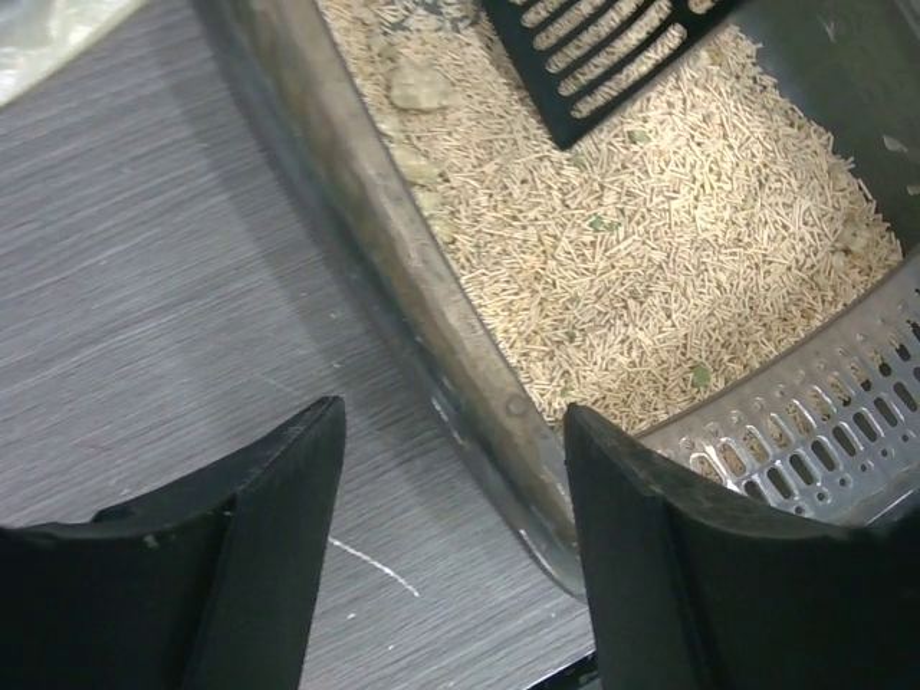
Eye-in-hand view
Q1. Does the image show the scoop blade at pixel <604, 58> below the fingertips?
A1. No.

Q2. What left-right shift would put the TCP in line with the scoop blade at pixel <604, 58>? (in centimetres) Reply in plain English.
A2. Approximately 6.2 centimetres to the right.

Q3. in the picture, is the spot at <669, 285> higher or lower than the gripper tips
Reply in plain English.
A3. In the picture, the spot at <669, 285> appears higher than the gripper tips.

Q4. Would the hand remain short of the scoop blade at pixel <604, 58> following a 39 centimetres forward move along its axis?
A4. no

